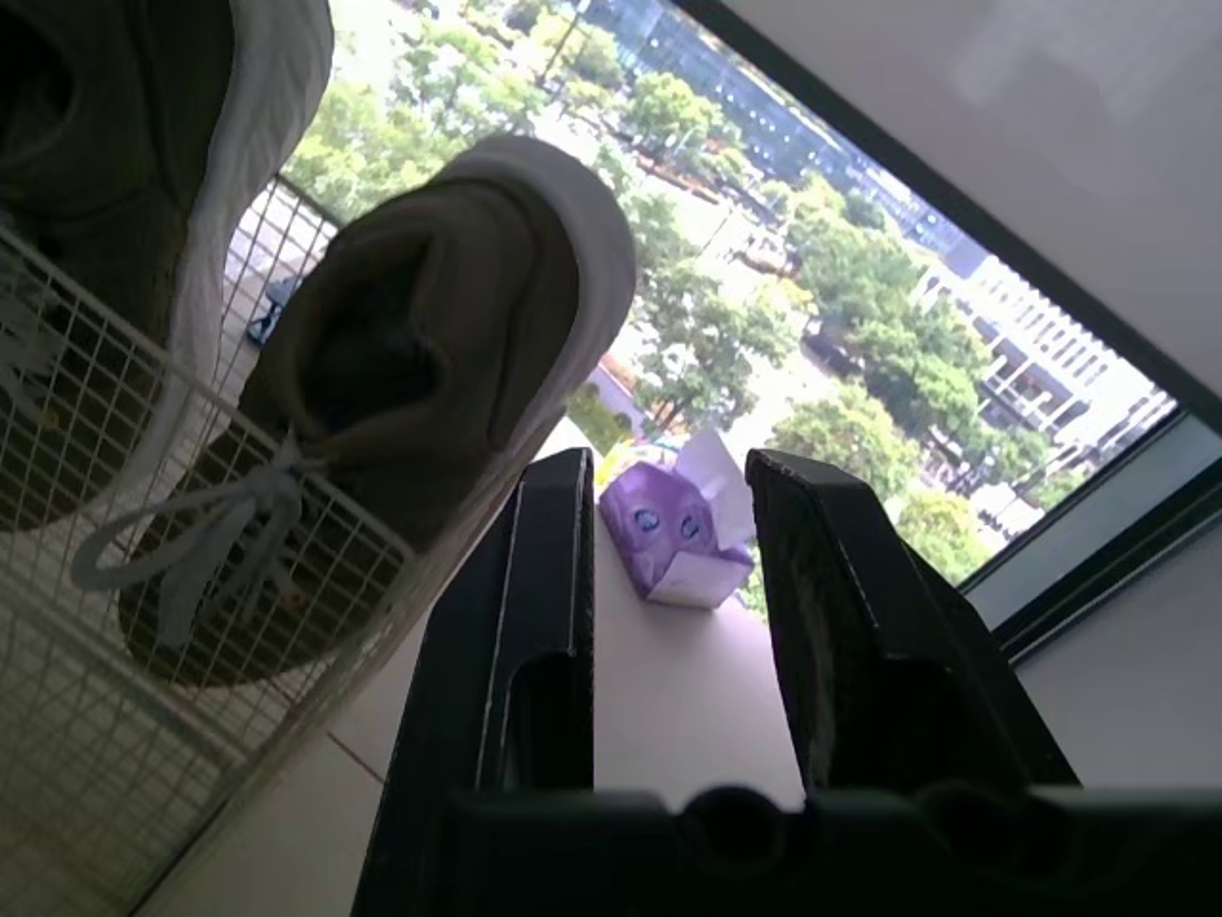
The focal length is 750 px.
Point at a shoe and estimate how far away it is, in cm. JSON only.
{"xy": [417, 371], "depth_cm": 23.1}
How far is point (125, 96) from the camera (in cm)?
23.6
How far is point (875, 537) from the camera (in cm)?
7.3
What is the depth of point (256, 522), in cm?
24.7
